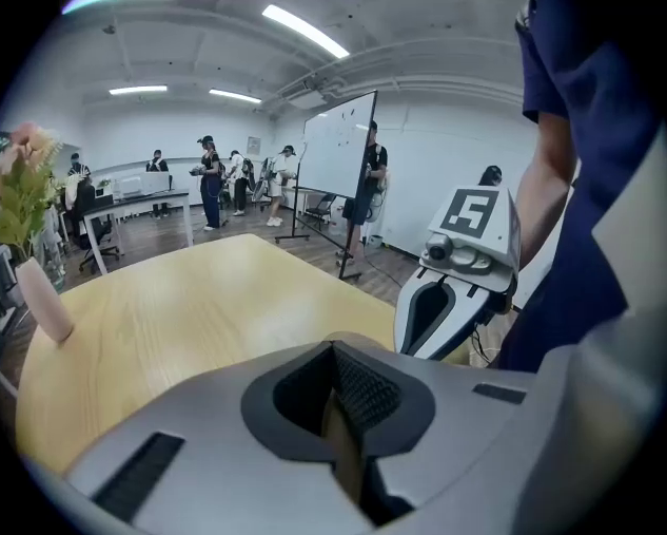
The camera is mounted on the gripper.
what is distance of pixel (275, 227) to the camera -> about 3.07 metres
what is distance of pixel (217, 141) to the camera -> about 3.37 metres
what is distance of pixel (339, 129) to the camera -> about 1.21 metres
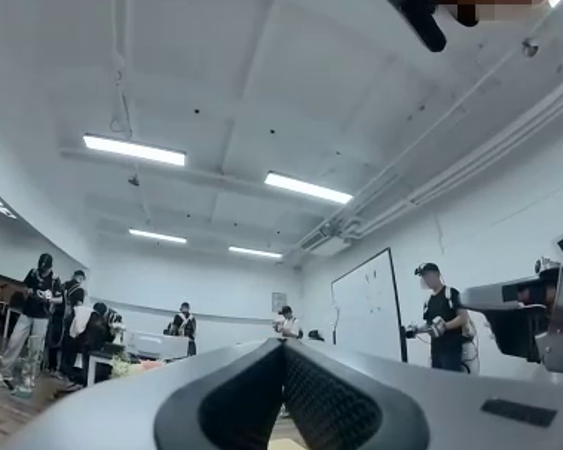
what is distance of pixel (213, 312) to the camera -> about 5.55 metres
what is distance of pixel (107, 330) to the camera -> about 2.04 metres
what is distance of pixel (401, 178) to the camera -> about 3.78 metres
